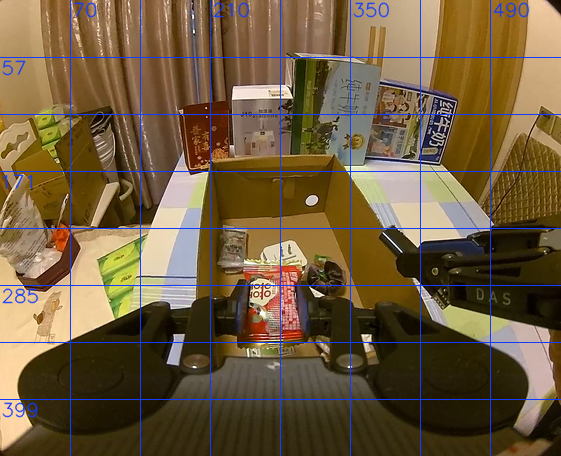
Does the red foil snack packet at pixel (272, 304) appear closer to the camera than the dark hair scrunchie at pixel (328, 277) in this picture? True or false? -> true
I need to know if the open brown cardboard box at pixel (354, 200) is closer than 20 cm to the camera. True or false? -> false
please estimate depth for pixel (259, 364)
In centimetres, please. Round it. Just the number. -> 6
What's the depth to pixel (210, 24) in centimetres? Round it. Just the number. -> 105
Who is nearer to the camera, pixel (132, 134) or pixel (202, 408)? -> pixel (202, 408)
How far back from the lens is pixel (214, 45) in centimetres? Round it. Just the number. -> 113
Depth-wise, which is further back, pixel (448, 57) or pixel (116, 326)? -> pixel (448, 57)
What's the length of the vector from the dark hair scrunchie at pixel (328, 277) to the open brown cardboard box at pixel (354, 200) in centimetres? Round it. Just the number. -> 12
